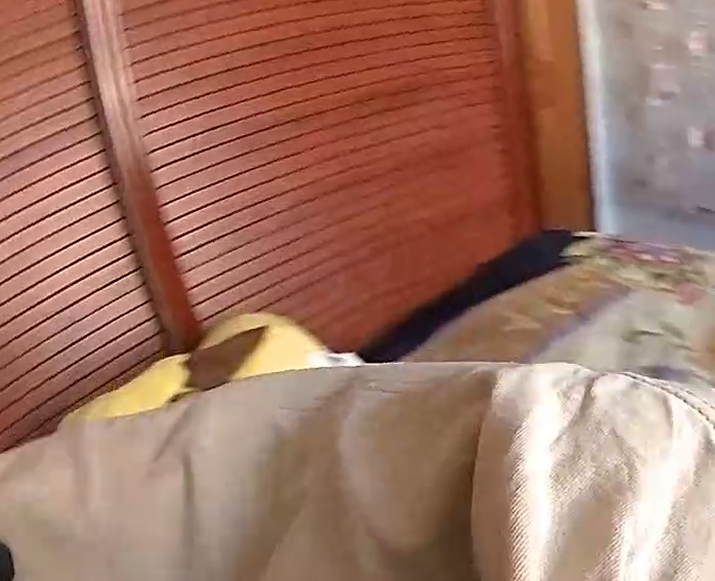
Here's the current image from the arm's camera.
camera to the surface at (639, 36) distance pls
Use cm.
174.5
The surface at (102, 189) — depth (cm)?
74.0
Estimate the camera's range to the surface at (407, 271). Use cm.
105.0
